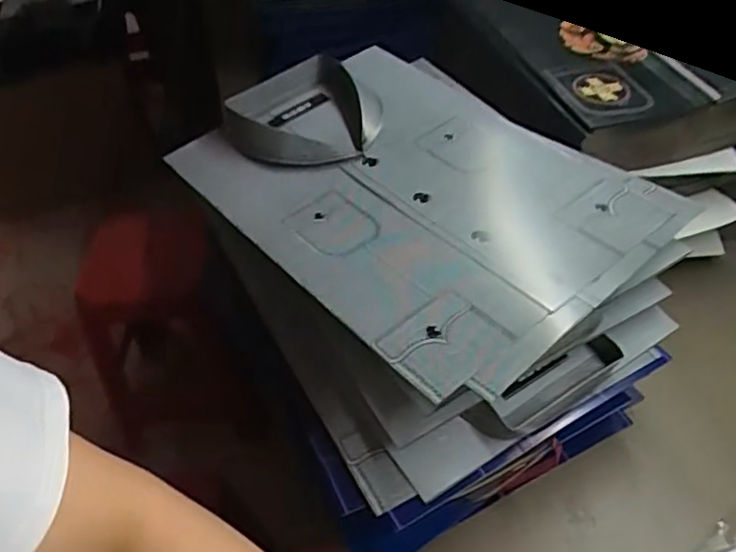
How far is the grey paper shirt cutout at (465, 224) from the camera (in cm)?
54.9
